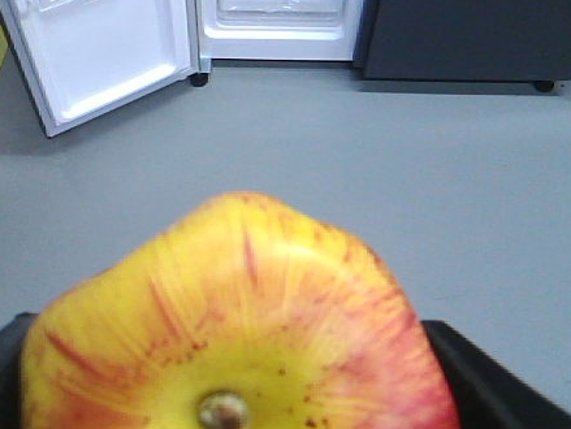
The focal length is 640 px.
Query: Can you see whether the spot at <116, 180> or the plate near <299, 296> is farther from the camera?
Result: Not in view
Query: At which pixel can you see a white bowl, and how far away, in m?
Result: No white bowl in view
